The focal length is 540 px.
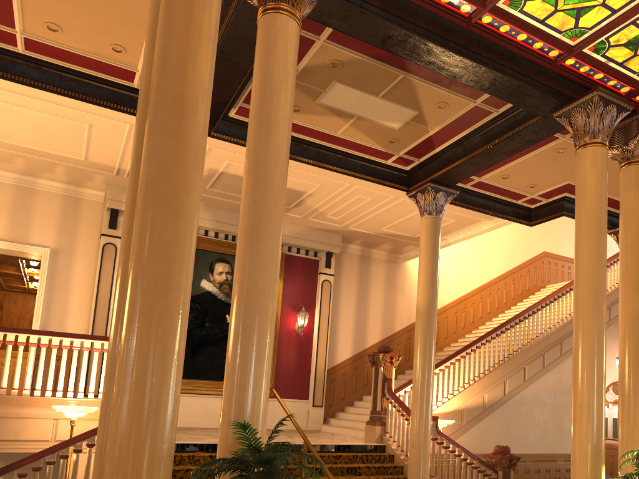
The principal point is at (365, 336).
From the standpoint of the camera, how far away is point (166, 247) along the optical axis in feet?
9.86

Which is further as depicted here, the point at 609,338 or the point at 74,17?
the point at 609,338

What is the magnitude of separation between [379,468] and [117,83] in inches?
263

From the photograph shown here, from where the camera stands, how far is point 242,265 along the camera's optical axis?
416 cm

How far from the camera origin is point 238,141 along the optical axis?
7942mm

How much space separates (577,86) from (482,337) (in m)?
5.57

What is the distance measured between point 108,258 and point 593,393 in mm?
9462

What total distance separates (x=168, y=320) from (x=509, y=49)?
497cm

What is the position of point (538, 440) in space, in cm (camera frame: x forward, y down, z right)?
(1178, 227, 385)

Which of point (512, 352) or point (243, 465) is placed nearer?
point (243, 465)

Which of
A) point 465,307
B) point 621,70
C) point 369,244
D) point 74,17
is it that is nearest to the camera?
point 74,17

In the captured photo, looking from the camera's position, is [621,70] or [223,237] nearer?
[621,70]

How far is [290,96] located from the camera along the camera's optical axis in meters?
4.41

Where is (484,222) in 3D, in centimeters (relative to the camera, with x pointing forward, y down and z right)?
(1199, -250, 267)

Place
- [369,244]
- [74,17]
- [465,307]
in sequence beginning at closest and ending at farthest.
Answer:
[74,17], [369,244], [465,307]

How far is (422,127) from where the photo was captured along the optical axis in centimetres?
780

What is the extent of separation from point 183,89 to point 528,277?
610 inches

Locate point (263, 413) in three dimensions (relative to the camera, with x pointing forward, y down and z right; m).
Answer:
(4.09, 0.58, -0.74)

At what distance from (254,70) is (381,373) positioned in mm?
6227

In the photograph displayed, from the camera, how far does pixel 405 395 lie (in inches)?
399

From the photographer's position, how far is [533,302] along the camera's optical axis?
16.4 m

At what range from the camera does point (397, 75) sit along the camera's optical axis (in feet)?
21.7

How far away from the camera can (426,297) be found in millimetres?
8901
